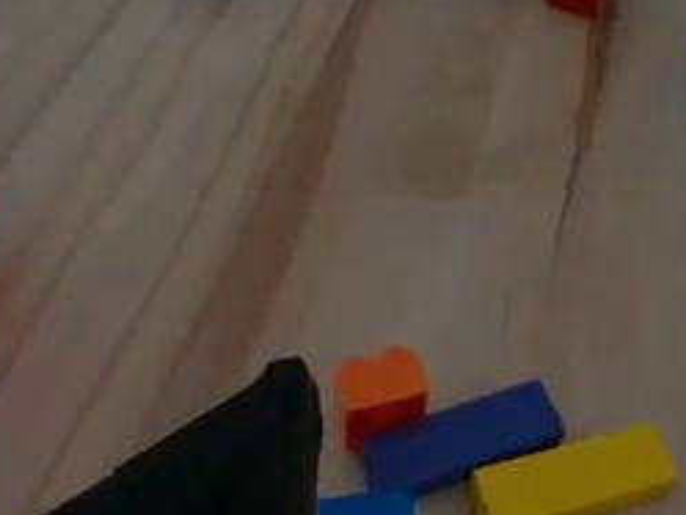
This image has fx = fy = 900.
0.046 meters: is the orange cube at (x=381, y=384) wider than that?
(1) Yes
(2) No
2

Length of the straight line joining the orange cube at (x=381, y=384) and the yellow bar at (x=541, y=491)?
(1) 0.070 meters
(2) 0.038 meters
1

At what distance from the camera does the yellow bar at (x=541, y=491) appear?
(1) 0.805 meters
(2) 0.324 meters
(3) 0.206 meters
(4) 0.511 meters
2

